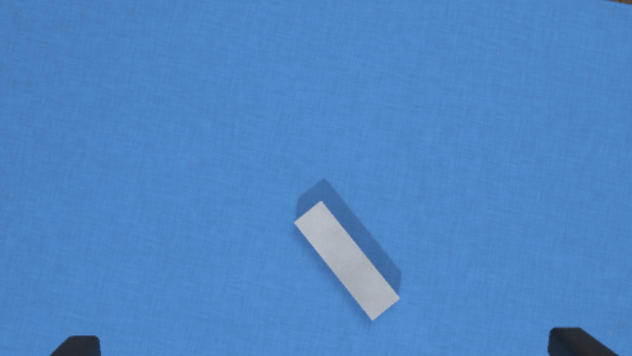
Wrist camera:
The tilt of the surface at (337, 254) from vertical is 90°.
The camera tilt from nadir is 8°.
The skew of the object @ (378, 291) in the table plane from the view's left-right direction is 51°.
